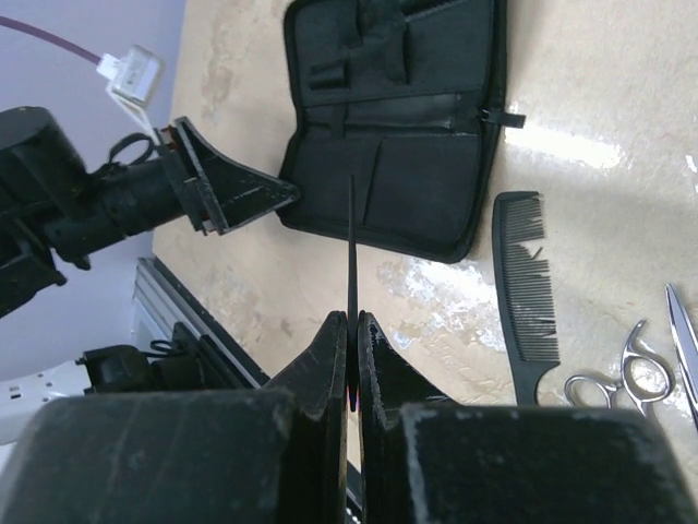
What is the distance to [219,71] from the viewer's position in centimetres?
55.9

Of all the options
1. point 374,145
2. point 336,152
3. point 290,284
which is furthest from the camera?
point 290,284

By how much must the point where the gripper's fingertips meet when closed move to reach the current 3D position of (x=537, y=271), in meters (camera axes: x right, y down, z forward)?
(0.117, -0.016, 0.125)

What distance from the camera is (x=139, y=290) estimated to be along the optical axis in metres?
0.784

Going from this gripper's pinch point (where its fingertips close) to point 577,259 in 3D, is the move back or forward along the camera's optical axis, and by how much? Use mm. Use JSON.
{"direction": "forward", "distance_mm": 108}

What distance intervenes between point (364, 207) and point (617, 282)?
199mm

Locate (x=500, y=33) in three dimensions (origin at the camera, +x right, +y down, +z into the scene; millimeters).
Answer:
(92, -152, 274)

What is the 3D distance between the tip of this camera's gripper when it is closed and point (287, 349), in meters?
0.338

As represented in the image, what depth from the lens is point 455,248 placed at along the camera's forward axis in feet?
1.012

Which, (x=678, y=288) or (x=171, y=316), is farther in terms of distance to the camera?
(x=171, y=316)

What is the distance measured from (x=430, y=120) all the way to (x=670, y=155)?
0.154m

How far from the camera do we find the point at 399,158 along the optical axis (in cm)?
34.2

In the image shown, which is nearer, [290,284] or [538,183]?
[538,183]

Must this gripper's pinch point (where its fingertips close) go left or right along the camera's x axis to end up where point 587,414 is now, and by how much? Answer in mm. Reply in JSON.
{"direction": "right", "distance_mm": 19}

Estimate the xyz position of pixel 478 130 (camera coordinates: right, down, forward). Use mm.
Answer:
(81, -93, 287)

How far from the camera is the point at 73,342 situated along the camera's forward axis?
2.494 feet

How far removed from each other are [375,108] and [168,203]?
0.195 m

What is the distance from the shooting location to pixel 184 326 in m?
0.643

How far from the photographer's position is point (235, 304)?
54.7 cm

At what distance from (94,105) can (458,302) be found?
2.039 feet

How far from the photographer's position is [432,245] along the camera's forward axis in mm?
321

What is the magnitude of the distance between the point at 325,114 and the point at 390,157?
95mm

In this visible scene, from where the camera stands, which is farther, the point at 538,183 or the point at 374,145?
the point at 374,145

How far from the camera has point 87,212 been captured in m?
0.346

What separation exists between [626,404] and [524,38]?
23.3 centimetres

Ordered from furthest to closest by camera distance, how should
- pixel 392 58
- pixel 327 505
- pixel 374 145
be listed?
pixel 374 145 → pixel 392 58 → pixel 327 505

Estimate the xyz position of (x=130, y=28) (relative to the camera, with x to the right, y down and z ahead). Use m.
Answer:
(-0.333, -0.351, 0.620)
